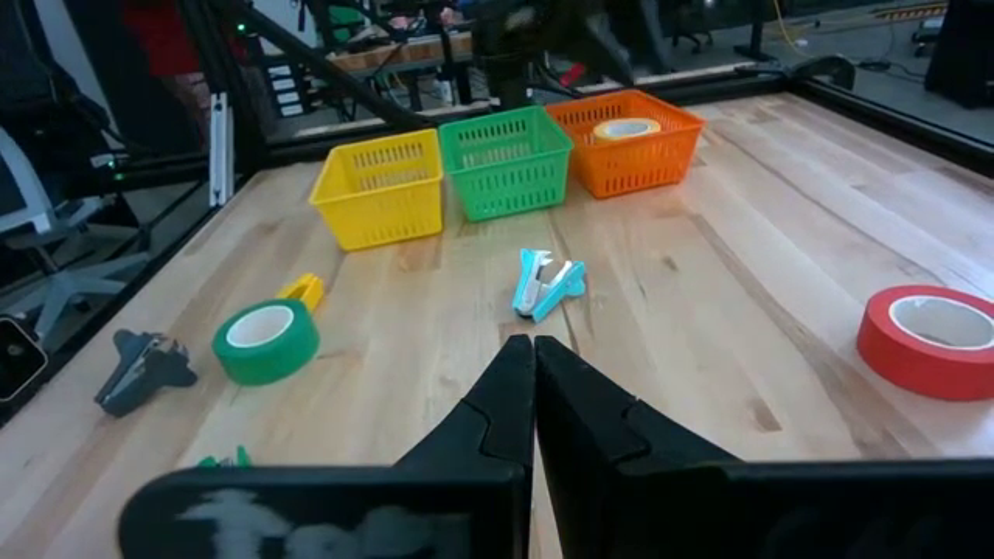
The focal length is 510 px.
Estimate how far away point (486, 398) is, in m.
0.076
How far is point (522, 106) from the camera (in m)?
0.664
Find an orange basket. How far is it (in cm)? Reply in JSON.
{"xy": [643, 162], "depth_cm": 44.4}
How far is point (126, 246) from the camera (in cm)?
270.2
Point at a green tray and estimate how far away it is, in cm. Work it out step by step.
Pixel: (499, 165)
Edges: (448, 175), (570, 150)
Span in the image = sqrt((570 - 448)**2 + (175 - 150)**2) = 125 px
Actual span ~ 10.3 cm
Depth = focal length * actual span / span in the image = 510 * 10.3 / 125 = 42.0 cm
